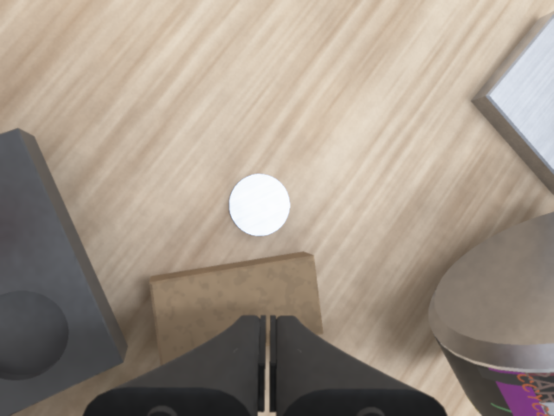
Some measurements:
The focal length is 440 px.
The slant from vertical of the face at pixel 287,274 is 90°.
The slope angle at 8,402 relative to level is 0°.
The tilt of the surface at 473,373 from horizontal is 86°.
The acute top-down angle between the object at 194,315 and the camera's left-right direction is 7°.
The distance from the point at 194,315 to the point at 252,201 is 4.2 centimetres.
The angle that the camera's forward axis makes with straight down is 14°.
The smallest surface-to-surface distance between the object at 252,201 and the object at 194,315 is 0.8 centimetres.
